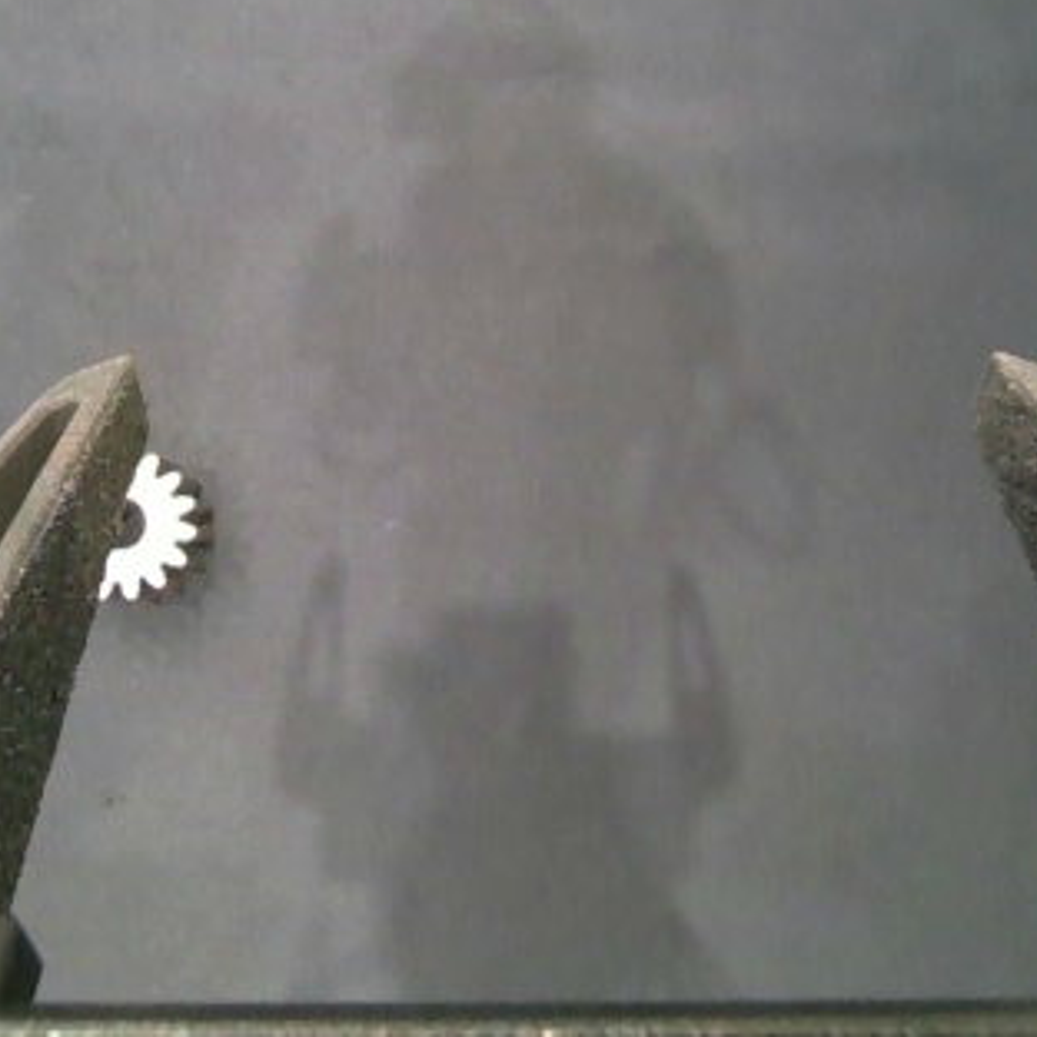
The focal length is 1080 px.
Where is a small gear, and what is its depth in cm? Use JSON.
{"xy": [167, 523], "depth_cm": 30.3}
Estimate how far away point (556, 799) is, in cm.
31.8
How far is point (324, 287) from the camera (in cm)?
33.7
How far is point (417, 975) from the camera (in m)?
0.311
